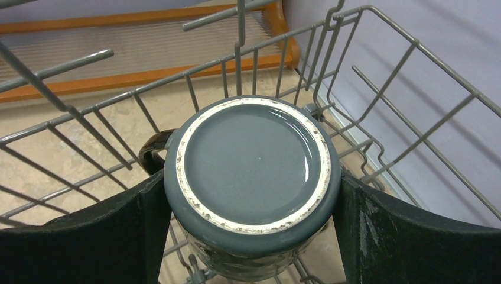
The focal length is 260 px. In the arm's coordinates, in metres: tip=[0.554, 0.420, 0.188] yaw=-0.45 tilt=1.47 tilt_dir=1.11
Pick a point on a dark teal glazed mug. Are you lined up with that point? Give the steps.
Dark teal glazed mug: pixel (251, 165)
Going straight down, the gripper lands at: (252, 172)
Offset right in the image ≈ -0.002 m
Offset up in the image ≈ -0.012 m (measured parallel to the ground, though from here the point appears above the landing spot)
Image right, in the arm's axes = (cos(yaw), sin(yaw)) = (cos(-0.45), sin(-0.45)) = (0.900, -0.435)
Image up, in the arm's axes = (-sin(yaw), cos(yaw)) = (0.435, 0.900)
Move = offset right × image right + offset up × image up = -0.002 × (0.900, -0.435) + (-0.012) × (0.435, 0.900) = (-0.007, -0.010) m
New position = tip + move = (0.554, 0.420) + (-0.007, -0.010) = (0.547, 0.410) m
Length of the move = √((-0.007)² + (-0.010)²) = 0.012 m
Lined up (within 0.02 m)? 0.012 < 0.02, so yes
